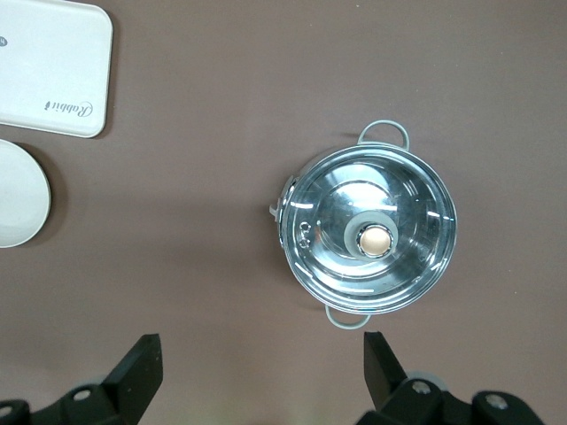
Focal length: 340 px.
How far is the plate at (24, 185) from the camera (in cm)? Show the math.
True span: about 16.5 cm
Opposite edges: (25, 150), (25, 242)
Span in pixels = 242 - 150 = 92 px
Depth = focal length * true span / span in pixels = 340 * 16.5 / 92 = 61.0 cm
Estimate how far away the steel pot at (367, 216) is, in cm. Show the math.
True span: about 24.4 cm
Opposite edges: (294, 273), (441, 181)
Span in pixels = sqrt((441 - 294)^2 + (273 - 181)^2) = 173 px
Depth = focal length * true span / span in pixels = 340 * 24.4 / 173 = 48.0 cm
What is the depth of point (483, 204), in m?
0.588
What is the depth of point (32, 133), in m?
0.616
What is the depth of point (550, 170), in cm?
57.4
